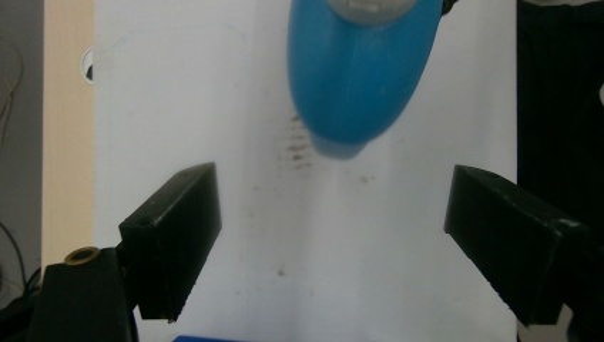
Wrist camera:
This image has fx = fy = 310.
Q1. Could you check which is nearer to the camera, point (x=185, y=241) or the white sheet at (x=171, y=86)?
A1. point (x=185, y=241)

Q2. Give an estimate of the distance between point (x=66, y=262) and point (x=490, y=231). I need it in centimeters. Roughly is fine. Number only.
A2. 10

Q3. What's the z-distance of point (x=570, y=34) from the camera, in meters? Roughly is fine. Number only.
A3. 0.42

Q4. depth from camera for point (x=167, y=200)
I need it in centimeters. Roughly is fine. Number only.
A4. 8

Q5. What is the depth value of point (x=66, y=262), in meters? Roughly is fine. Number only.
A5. 0.06

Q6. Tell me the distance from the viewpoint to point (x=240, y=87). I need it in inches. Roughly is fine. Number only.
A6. 15

